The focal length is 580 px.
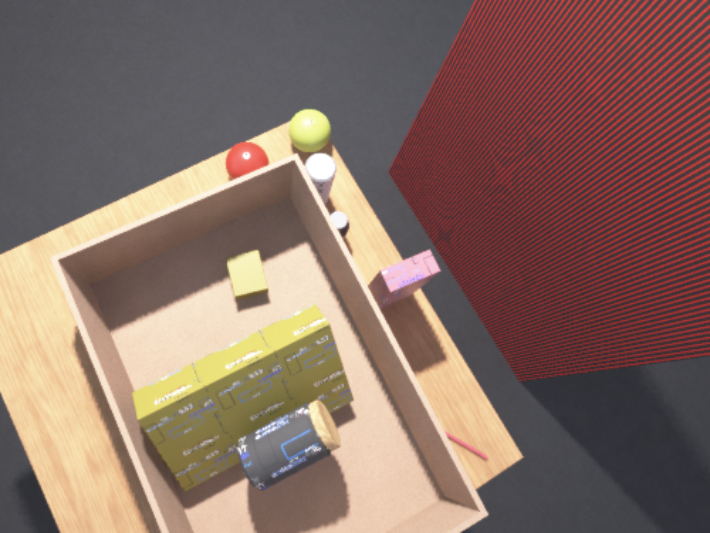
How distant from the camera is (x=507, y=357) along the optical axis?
69.94 inches

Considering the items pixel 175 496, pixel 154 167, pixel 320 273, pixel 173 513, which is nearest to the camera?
pixel 173 513

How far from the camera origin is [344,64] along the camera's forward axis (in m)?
1.968

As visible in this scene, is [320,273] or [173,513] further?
[320,273]

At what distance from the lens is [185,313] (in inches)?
39.41

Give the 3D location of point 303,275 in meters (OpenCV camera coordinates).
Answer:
(-0.094, 0.015, 1.049)

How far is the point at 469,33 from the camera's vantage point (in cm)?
117.1

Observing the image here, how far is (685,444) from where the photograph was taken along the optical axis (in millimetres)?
1817

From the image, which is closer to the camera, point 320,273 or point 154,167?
point 320,273

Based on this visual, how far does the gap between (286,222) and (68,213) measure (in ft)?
3.191

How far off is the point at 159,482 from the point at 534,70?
927 millimetres

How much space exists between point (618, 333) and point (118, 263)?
0.985 m

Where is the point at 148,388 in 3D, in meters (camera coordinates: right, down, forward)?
(-0.298, 0.176, 0.836)

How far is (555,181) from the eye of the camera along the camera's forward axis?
45.84 inches

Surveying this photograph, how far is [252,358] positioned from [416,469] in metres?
0.360

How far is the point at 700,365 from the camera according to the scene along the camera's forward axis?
188.8cm

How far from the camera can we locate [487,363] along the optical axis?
70.36 inches

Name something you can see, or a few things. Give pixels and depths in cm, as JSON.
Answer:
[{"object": "can", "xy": [321, 174], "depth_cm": 96.1}, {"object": "box", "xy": [402, 279], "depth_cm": 88.8}, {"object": "block", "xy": [247, 275], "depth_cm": 99.9}, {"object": "jar", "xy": [287, 445], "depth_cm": 83.4}]
